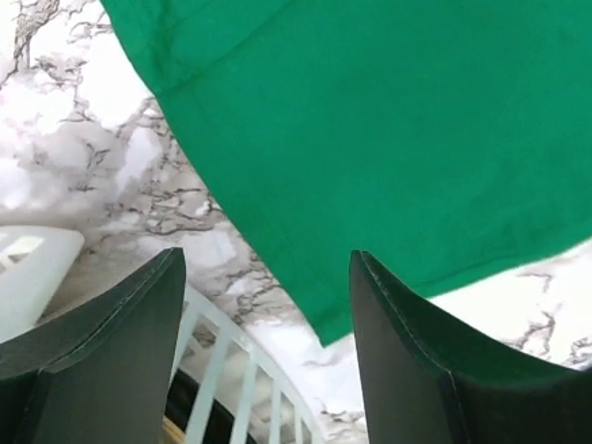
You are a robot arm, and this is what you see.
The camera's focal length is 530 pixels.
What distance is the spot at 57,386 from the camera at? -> 6.7 centimeters
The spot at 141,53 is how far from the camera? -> 23.8 centimeters
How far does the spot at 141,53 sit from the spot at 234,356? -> 15.9 centimeters
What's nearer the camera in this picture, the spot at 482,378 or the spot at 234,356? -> the spot at 482,378
